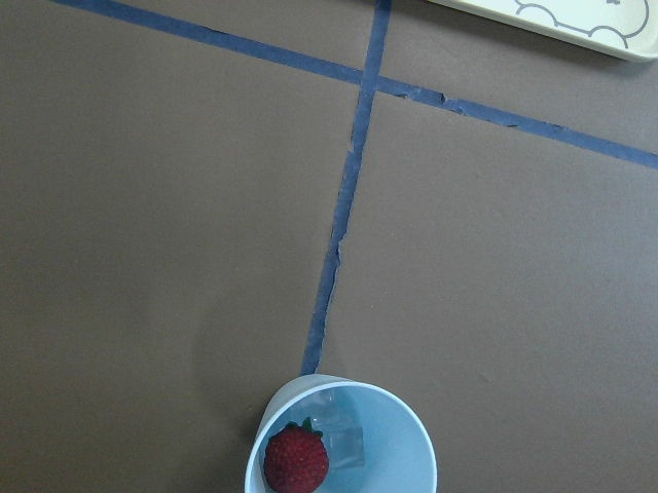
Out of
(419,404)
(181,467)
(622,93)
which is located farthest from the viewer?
(622,93)

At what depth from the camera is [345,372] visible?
0.903 ft

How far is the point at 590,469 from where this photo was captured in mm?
296

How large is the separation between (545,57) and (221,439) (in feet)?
1.024

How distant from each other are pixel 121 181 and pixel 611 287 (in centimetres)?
30.7

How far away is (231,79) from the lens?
0.279m

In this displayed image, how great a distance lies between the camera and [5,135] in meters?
0.255

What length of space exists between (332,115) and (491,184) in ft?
0.357

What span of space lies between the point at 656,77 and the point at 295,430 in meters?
0.336

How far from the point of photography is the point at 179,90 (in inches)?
10.74

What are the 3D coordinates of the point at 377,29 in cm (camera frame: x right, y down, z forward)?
(3.0, -13.7, 29.8)

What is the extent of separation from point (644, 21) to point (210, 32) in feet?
0.976

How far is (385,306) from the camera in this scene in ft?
0.927

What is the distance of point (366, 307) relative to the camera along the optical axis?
0.281 m

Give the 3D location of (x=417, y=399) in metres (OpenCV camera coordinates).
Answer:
(0.052, 0.088, 0.281)

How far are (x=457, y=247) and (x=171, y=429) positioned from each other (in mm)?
194

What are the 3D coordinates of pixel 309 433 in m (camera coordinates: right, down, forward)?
(-0.010, 0.094, 0.244)

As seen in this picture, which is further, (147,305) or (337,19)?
(337,19)

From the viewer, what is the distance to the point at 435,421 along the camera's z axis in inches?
11.09

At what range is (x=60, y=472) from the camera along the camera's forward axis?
0.802 feet

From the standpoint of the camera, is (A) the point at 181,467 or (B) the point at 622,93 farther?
(B) the point at 622,93

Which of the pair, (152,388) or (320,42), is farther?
(320,42)

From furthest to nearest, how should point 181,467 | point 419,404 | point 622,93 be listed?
point 622,93
point 419,404
point 181,467
